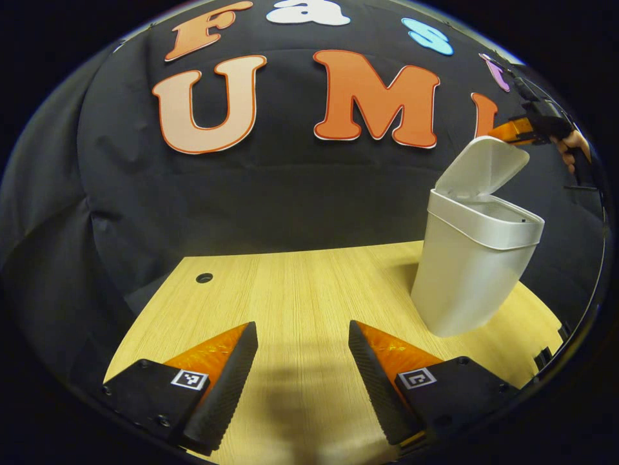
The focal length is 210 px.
Input: Can you tell how far the table near [303, 290] is from the camera?
[a] 485 millimetres
[b] 241 millimetres
Output: a
Input: What's the depth of point [312, 347] in this frame?
[a] 329 millimetres
[b] 832 millimetres
[c] 1324 millimetres
[d] 523 millimetres
Output: a
Input: Which is the more distant of point [173, 154] and point [153, 343]?
[a] point [173, 154]
[b] point [153, 343]
Output: a
Input: Estimate how far from the lens point [242, 292] is.
[a] 49 millimetres
[b] 105 millimetres
[c] 477 millimetres
[d] 224 millimetres
Output: c
Input: Let me check the distance from point [423, 131] to the table near [303, 290].
[a] 280 millimetres
[b] 133 millimetres
[c] 64 millimetres
[d] 587 millimetres
Output: d
Input: For this image, determine the depth of point [249, 180].
[a] 839 millimetres
[b] 482 millimetres
Output: b
Input: Depth estimate for point [423, 131], please.
[a] 924 millimetres
[b] 450 millimetres
Output: b
Input: Guess how far point [287, 271] is from the lens.
[a] 554 millimetres
[b] 274 millimetres
Output: a
